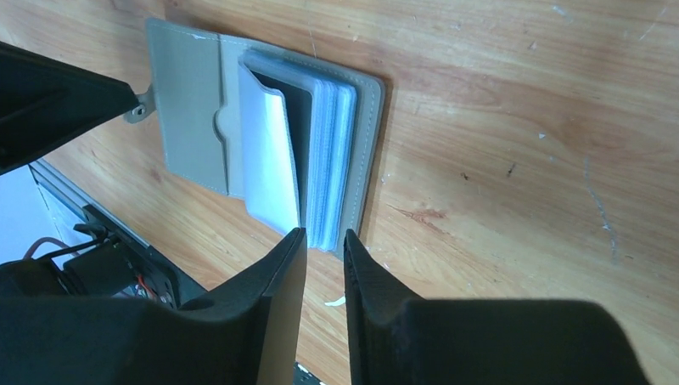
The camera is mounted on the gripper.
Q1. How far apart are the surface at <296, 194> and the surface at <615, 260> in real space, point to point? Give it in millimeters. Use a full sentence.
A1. A string stretched from the surface at <296, 194> to the surface at <615, 260> would measure 138 millimeters.

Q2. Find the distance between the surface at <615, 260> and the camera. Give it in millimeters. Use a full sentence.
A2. In this image, the depth of the surface at <615, 260> is roughly 133 millimeters.

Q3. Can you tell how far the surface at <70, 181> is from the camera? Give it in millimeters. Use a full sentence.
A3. Measured from the camera, the surface at <70, 181> is 507 millimeters away.

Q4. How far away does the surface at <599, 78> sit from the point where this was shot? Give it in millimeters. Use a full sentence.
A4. The image puts the surface at <599, 78> at a depth of 113 millimeters.

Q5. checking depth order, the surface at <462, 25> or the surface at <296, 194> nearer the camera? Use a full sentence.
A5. Checking the surface at <462, 25> against the surface at <296, 194>, the one with less depth is the surface at <462, 25>.

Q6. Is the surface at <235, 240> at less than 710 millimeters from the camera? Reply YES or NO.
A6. YES

